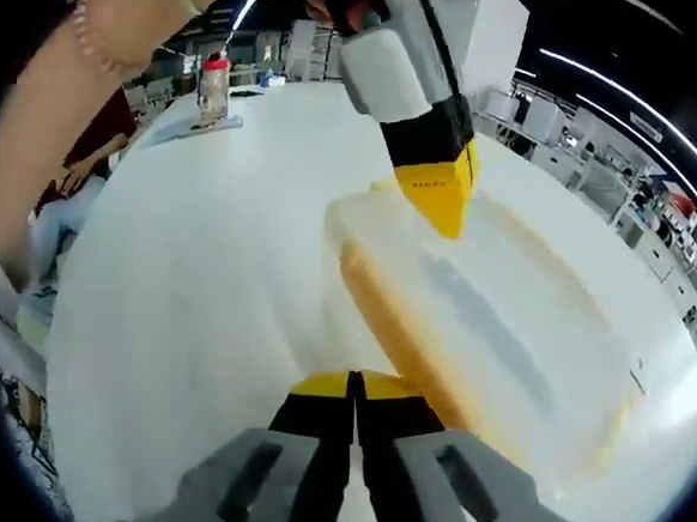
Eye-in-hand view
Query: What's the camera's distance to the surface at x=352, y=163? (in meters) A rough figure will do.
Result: 0.36 meters.
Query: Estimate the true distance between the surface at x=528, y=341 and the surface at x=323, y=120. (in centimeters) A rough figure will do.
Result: 60 centimeters.
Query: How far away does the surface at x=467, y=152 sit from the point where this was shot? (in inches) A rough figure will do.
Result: 4 inches.
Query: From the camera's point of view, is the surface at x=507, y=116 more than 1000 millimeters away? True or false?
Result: True.
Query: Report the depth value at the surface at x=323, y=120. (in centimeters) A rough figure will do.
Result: 55 centimeters.
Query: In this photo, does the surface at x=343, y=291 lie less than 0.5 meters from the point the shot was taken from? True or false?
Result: True.
